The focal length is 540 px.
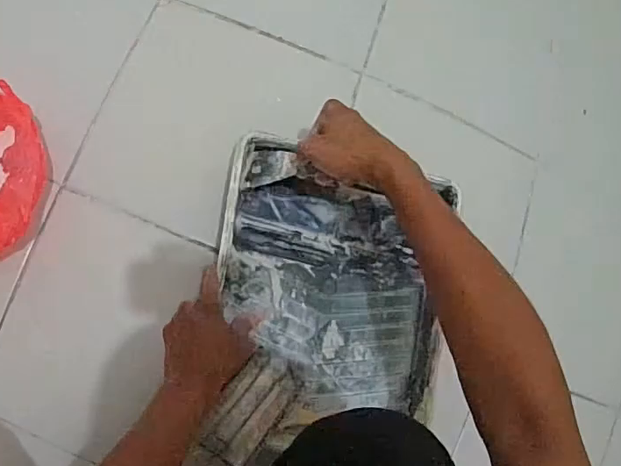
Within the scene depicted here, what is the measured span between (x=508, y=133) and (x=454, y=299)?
1.470 feet

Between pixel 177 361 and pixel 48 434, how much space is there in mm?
208

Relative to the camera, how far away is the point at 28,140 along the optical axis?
55.3 cm

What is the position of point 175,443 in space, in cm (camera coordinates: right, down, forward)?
(-10.6, 17.8, 42.0)

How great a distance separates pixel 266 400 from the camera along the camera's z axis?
0.550 meters

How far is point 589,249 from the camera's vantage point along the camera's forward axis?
77.9 centimetres

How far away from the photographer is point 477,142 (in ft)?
2.499

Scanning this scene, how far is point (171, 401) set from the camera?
47.2cm

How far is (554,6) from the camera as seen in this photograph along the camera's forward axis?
2.774 feet

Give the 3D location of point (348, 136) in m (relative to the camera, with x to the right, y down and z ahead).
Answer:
(0.036, -0.089, 0.501)

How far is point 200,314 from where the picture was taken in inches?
21.51

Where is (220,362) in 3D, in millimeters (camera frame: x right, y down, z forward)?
(-87, 129, 525)

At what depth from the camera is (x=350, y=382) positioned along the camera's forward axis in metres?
0.615

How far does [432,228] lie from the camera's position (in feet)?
1.465
